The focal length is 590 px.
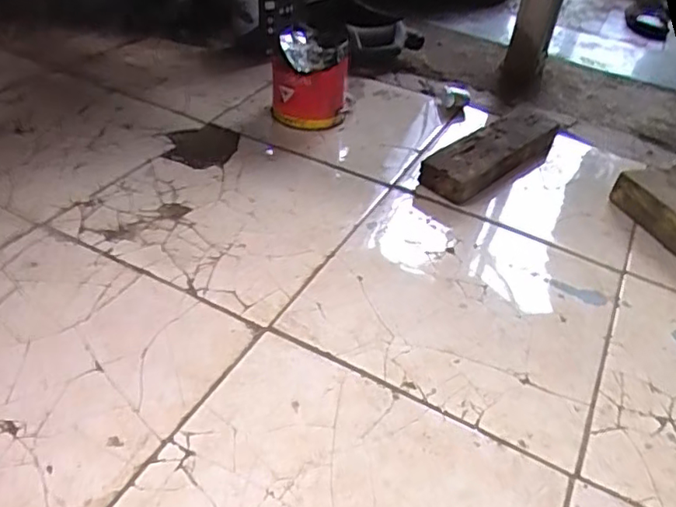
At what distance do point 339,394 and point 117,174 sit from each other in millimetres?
553

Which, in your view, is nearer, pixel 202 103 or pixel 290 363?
pixel 290 363

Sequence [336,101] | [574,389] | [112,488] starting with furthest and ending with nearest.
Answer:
[336,101] > [574,389] > [112,488]

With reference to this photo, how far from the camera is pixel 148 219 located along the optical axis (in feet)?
3.001

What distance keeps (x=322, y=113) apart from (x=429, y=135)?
24.0 cm

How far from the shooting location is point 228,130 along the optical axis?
3.723ft

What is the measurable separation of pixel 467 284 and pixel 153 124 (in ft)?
2.064

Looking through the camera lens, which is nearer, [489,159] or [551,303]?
[551,303]

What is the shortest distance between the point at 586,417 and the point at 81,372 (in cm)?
60.0

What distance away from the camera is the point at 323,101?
3.674ft

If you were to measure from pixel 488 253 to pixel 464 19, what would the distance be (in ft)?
2.961

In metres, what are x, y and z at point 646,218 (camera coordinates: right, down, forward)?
(0.515, -0.058, 0.983)

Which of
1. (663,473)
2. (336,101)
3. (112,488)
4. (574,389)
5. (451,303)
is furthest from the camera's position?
(336,101)

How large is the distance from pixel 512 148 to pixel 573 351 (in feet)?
1.392

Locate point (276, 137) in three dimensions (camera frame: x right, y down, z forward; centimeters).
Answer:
(-11.7, -22.1, 112.1)

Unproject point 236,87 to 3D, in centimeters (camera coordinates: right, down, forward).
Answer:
(-20.2, -33.1, 117.6)

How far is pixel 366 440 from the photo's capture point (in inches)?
25.94

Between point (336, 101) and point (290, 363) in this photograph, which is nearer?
point (290, 363)

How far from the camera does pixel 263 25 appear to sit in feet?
4.006

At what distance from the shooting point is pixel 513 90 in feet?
4.295

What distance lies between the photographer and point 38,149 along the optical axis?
95.2 centimetres

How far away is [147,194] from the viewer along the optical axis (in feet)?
3.172

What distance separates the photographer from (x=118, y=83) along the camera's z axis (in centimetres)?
109.1
